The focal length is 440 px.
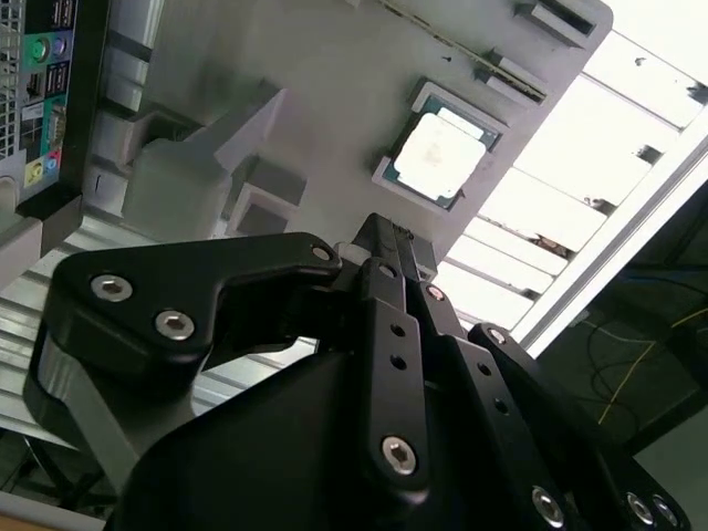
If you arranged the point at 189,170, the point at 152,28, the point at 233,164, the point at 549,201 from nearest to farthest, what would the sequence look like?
the point at 189,170, the point at 233,164, the point at 152,28, the point at 549,201

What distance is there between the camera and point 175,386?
7.1 cm

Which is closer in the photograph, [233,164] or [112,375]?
[112,375]

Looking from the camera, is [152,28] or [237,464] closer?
[237,464]

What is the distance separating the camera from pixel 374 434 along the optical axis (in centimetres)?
6.5

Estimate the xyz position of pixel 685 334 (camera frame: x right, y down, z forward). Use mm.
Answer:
(1001, 218, 1301)

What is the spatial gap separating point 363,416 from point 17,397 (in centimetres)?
47.3

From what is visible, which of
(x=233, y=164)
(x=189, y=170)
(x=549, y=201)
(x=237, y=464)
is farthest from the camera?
(x=549, y=201)

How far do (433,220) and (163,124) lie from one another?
6.96 inches

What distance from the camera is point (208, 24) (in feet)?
0.777

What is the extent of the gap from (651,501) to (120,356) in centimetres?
9.8

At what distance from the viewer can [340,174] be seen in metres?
0.277

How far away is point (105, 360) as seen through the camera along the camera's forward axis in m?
0.069

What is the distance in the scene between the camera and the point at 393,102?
0.253 metres

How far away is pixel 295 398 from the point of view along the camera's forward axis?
76 millimetres

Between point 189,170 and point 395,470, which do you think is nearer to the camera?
point 395,470

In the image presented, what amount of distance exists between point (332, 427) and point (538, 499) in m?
0.033

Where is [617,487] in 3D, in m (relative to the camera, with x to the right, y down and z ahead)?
(0.049, 0.042, 0.081)

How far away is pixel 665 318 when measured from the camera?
4.178 ft

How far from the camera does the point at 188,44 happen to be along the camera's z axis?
242mm

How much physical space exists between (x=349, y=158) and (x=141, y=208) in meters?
0.154

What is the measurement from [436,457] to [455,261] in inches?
9.82

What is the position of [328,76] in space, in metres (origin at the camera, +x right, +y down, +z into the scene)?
(-0.014, -0.105, 0.248)
